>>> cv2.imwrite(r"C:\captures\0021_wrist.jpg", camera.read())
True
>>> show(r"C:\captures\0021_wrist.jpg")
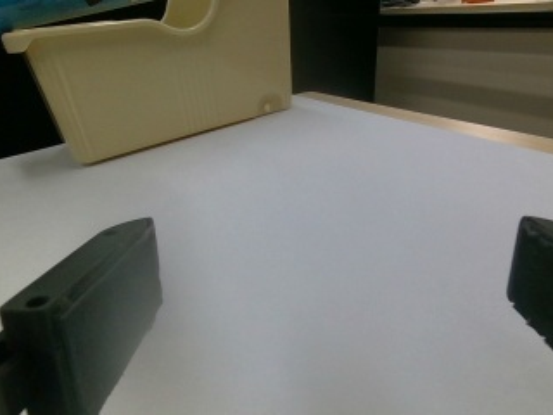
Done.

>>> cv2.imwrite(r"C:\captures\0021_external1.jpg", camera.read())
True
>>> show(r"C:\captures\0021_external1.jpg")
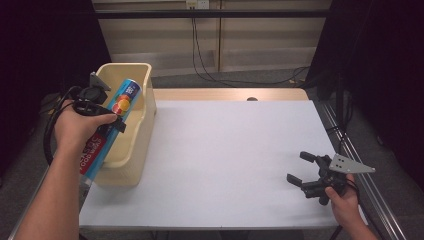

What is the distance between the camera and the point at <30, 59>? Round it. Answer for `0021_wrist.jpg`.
approximately 16 in
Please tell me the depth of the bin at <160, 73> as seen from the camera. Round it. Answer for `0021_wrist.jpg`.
approximately 19 in
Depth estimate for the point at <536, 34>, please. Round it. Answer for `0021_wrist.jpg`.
approximately 48 in
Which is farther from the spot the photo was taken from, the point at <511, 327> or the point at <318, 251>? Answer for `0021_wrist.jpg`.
the point at <318, 251>
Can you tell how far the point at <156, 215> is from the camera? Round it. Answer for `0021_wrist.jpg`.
approximately 14 in
